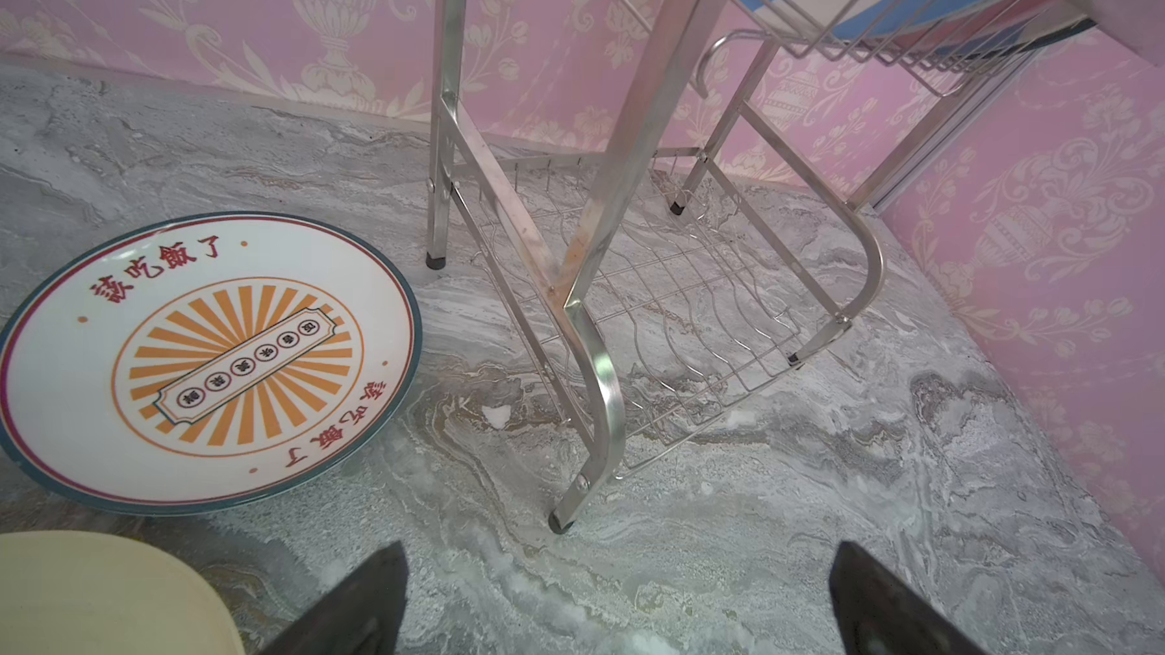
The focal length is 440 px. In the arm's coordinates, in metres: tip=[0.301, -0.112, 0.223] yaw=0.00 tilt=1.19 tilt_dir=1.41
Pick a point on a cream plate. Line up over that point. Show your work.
Cream plate: at (210, 358)
Spot straight below the gripper: (477, 651)
Error right in the picture ≈ -0.191 m
Error up in the picture ≈ 0.133 m
Picture right, in the arm's axes = (cos(yaw), sin(yaw)) = (cos(0.00), sin(0.00)) = (1.000, 0.000)
Picture up, in the arm's axes = (-sin(yaw), cos(yaw)) = (0.000, 1.000)
Move = error right · picture right + error up · picture up = -0.191 · (1.000, 0.000) + 0.133 · (0.000, 1.000) = (-0.191, 0.133) m
Target = tip + move = (0.301, -0.112) + (-0.191, 0.133) = (0.110, 0.021) m
Length of the move = √((-0.191)² + 0.133²) = 0.233 m
Lined up before moving (within 0.02 m)? 0.233 ≥ 0.02, so no
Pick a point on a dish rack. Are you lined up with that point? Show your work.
Dish rack: at (712, 312)
Spot straight below the gripper: (477, 651)
Error right in the picture ≈ 0.194 m
Error up in the picture ≈ 0.292 m
Picture right, in the arm's axes = (cos(yaw), sin(yaw)) = (cos(0.00), sin(0.00)) = (1.000, 0.000)
Picture up, in the arm's axes = (-sin(yaw), cos(yaw)) = (0.000, 1.000)
Move = error right · picture right + error up · picture up = 0.194 · (1.000, 0.000) + 0.292 · (0.000, 1.000) = (0.194, 0.292) m
Target = tip + move = (0.301, -0.112) + (0.194, 0.292) = (0.495, 0.180) m
Length of the move = √(0.194² + 0.292²) = 0.351 m
Lined up (within 0.02 m)? 0.351 ≥ 0.02, so no
